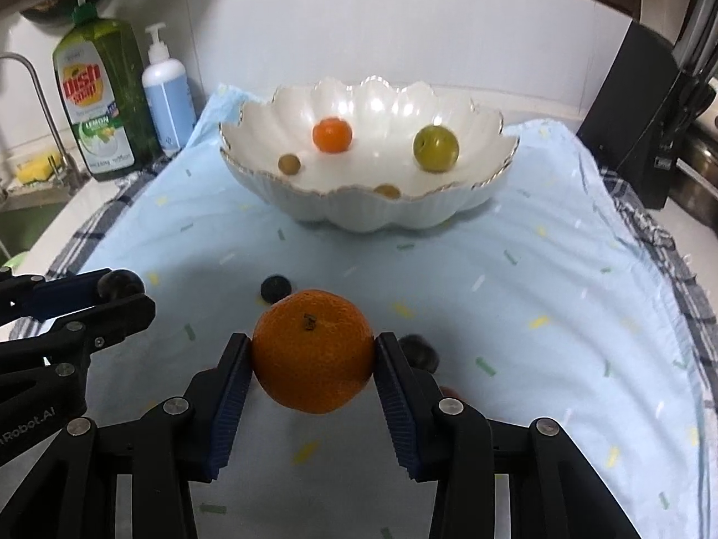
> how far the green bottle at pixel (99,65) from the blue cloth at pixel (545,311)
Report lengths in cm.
50.6 cm
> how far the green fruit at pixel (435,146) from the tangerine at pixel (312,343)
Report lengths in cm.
26.9 cm
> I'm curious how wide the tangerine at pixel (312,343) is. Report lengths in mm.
43 mm
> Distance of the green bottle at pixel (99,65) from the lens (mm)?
306 mm
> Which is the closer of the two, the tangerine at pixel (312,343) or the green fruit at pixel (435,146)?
the tangerine
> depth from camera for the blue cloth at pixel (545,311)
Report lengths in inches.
7.9 in
